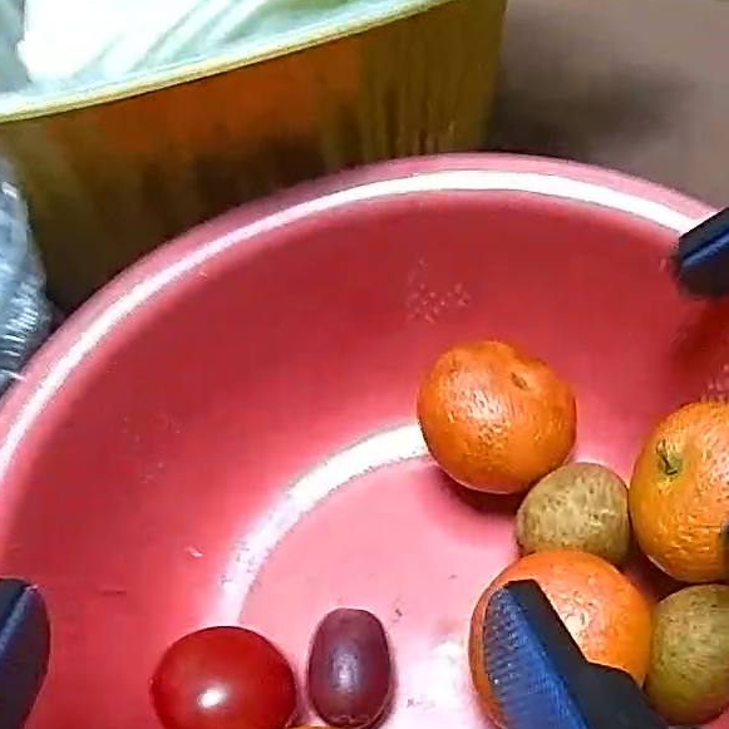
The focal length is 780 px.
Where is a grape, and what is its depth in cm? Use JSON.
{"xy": [346, 651], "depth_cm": 15.5}
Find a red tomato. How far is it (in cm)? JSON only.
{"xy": [221, 685], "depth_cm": 14.8}
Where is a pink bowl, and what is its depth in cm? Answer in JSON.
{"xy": [213, 447], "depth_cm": 18.9}
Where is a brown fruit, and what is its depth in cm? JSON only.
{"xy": [576, 510], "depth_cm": 15.3}
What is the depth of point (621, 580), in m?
0.14
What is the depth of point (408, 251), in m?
0.18
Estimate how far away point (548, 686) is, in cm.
9.1
